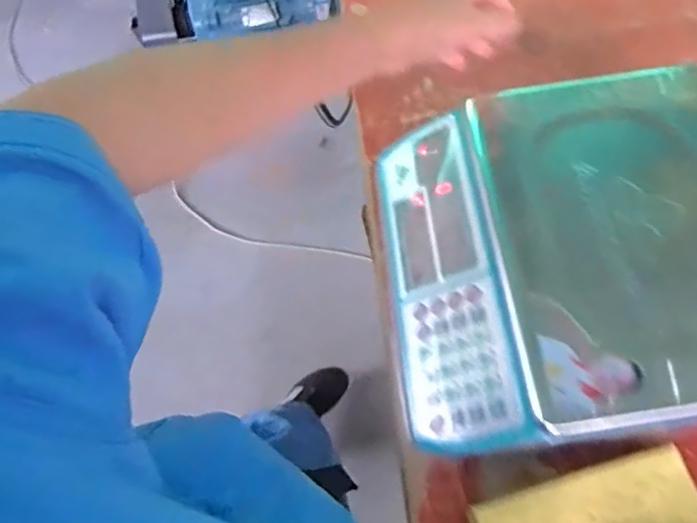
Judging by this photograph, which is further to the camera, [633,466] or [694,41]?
[694,41]

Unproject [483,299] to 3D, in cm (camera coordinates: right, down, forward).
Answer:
(10.9, 2.9, 46.2)

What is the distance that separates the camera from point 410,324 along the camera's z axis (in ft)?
1.651

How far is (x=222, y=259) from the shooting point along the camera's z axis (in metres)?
1.414

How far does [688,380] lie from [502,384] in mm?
133

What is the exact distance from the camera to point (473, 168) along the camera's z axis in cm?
49.7

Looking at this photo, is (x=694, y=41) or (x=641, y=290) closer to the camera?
(x=641, y=290)

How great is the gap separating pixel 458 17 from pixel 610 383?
29.0 centimetres

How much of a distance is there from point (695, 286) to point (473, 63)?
1.133 ft

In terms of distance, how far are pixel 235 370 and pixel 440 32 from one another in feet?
3.806

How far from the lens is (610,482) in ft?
1.427

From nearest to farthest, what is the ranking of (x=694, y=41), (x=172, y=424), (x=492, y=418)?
(x=172, y=424)
(x=492, y=418)
(x=694, y=41)

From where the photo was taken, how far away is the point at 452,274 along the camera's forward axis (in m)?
0.487

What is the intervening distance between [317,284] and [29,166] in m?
1.216

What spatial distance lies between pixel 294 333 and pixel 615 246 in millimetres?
1098

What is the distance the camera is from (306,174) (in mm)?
1407

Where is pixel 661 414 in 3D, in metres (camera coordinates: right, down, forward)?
(0.211, 0.102, 0.386)

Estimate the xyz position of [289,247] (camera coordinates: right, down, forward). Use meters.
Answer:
(-0.145, -0.039, 1.453)

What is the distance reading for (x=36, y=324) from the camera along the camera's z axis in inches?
8.09

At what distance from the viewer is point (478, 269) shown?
0.469 m

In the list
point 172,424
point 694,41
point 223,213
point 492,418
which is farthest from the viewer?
point 223,213

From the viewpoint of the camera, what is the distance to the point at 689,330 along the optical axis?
0.417 metres

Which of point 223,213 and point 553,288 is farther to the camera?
point 223,213
